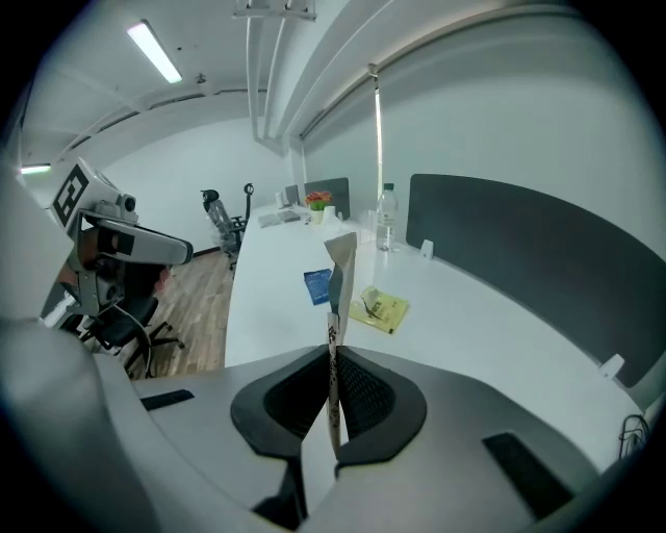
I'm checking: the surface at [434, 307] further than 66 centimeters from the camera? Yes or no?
No

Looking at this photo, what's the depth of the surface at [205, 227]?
257 centimeters

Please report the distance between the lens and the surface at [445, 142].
48 centimeters

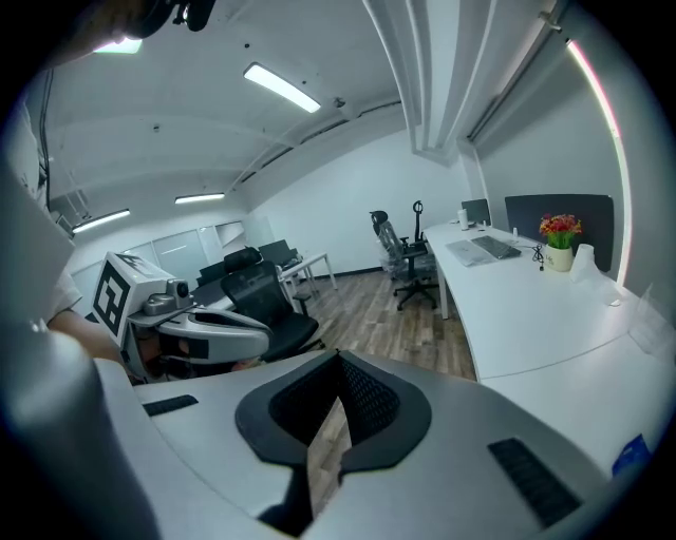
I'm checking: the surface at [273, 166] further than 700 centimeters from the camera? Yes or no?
No

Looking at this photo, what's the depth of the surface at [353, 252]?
340 centimeters

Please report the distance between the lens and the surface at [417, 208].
216 centimeters

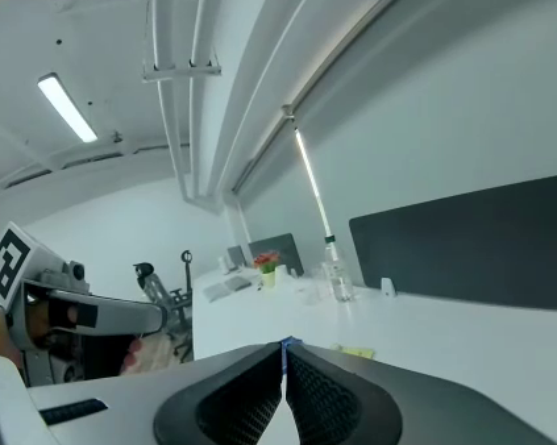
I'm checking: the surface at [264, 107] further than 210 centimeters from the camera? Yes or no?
No

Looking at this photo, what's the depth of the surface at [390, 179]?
75 centimeters

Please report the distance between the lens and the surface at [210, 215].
347 centimeters

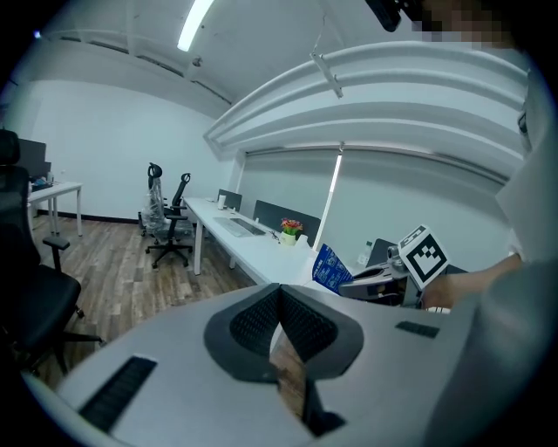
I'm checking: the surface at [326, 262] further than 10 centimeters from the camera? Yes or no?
Yes

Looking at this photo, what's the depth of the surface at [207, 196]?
274 centimeters

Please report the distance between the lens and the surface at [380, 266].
22 centimeters

